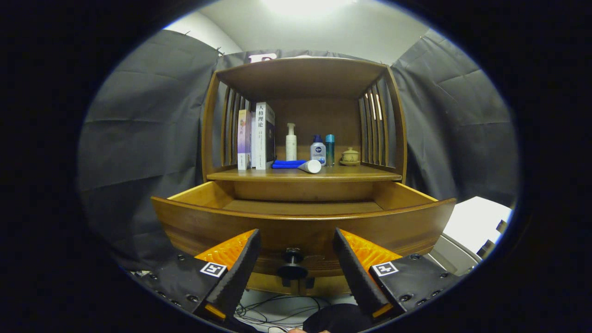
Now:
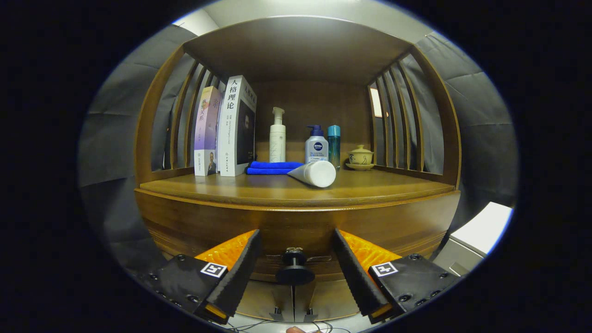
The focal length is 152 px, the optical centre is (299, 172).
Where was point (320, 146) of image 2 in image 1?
[320, 149]
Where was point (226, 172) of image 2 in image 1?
[260, 167]
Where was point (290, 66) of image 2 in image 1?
[298, 89]
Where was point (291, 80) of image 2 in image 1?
[299, 98]
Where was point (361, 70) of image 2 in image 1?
[351, 89]
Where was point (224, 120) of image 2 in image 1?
[257, 134]
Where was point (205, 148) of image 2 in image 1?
[245, 152]
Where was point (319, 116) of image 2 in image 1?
[321, 125]
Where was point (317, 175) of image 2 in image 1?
[311, 166]
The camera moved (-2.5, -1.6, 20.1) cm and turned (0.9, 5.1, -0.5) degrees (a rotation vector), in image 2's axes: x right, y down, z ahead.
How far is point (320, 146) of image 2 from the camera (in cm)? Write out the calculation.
Match in image 1: (320, 149)
Lens distortion: small
Corrected for the turn = (320, 149) rotated by (-0.9, -5.1, 0.5) degrees = (306, 152)
Disparity in x = 306 - 320 = -14 px
Pixels from centre = 306 - 299 = 7 px
Depth = (focal length * move right - pixels from centre * move ahead) / disparity = (152 * (-2.5) - 7 * 20.1) / (-14) = (-380 - 140.7) / (-14) = -520.7 / (-14) = 37.2 cm
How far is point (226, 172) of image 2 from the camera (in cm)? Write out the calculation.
Match in image 1: (260, 167)
Lens distortion: too large to triangulate
Depth by eye: about 29.2 cm
